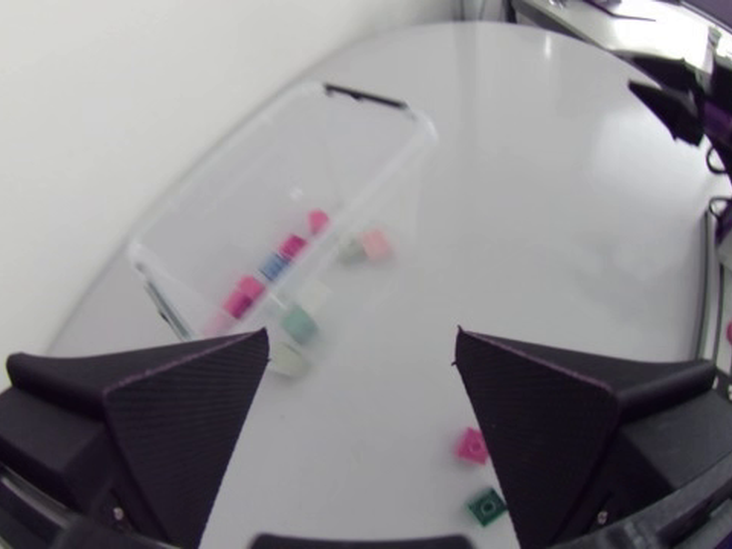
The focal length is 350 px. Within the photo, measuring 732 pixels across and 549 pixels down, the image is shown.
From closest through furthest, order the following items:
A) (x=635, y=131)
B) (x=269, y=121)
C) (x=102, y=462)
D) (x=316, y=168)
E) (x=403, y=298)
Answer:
(x=102, y=462)
(x=269, y=121)
(x=403, y=298)
(x=316, y=168)
(x=635, y=131)

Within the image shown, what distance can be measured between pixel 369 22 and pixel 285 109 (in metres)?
0.708

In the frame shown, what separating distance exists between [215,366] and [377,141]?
0.329 m

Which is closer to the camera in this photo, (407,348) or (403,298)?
(407,348)

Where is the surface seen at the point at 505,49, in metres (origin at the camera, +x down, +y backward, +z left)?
(-0.532, -0.652, -0.340)

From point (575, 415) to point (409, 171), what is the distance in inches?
9.80

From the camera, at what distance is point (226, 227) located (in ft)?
1.213

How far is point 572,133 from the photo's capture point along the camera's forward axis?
0.484 m

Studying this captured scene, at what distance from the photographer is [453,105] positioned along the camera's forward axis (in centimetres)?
56.2

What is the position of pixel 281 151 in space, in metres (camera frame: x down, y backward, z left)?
(-0.143, -0.378, 0.099)

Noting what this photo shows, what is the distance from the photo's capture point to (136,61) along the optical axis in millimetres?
409

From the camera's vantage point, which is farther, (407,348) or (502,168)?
(502,168)

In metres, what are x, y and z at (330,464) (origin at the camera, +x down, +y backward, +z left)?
(0.201, -0.325, 0.037)

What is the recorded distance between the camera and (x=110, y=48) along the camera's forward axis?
35.4 cm

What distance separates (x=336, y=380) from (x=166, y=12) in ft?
2.129

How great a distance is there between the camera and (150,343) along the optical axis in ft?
1.425

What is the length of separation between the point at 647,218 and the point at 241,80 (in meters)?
0.788

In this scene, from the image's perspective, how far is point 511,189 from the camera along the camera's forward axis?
450 millimetres

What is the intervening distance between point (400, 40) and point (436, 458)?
899mm

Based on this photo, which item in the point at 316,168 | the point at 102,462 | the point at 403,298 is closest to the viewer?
the point at 102,462

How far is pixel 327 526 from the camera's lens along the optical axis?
0.948ft

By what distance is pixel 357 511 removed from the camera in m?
0.294
